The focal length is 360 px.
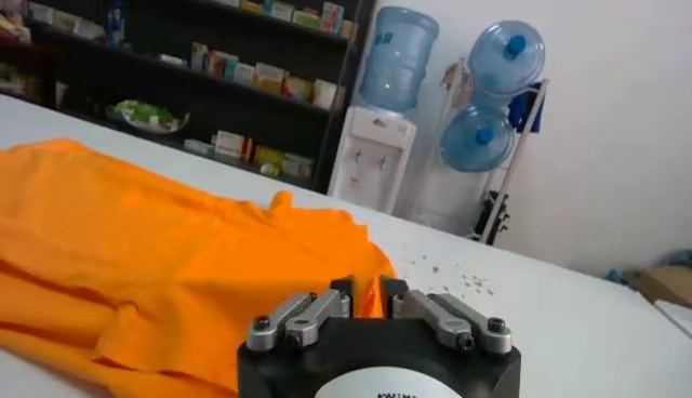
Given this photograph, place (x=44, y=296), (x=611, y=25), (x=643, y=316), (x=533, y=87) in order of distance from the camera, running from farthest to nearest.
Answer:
(x=611, y=25) > (x=533, y=87) > (x=643, y=316) > (x=44, y=296)

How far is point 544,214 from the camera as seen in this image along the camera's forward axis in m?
1.802

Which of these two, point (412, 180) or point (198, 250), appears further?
point (412, 180)

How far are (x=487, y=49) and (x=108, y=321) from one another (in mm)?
1428

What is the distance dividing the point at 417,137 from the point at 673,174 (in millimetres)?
1192

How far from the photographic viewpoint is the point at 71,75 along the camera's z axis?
1.949 m

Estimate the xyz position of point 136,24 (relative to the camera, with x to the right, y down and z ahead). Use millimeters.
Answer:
(-1106, -926, 1841)

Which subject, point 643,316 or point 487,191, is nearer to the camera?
point 643,316

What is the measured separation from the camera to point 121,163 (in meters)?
0.491

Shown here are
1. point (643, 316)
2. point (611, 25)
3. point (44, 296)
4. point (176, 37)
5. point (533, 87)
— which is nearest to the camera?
point (44, 296)

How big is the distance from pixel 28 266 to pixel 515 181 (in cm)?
184.8

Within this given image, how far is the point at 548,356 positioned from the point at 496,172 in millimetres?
1530

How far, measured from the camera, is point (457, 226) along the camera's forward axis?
6.178ft

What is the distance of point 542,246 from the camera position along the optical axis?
6.072ft

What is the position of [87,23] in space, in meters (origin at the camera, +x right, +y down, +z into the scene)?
(-1.331, -0.909, 1.797)

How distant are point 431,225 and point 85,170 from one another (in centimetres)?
164.8

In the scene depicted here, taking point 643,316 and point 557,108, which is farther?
point 557,108

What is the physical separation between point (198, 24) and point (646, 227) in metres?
2.443

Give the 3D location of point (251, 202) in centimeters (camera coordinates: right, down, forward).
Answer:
(-13.2, 0.0, 47.8)

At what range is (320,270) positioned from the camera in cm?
39.1

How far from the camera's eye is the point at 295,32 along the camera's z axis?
1.706 metres

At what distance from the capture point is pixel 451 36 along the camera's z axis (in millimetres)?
1621

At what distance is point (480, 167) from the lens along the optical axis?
1.420 meters
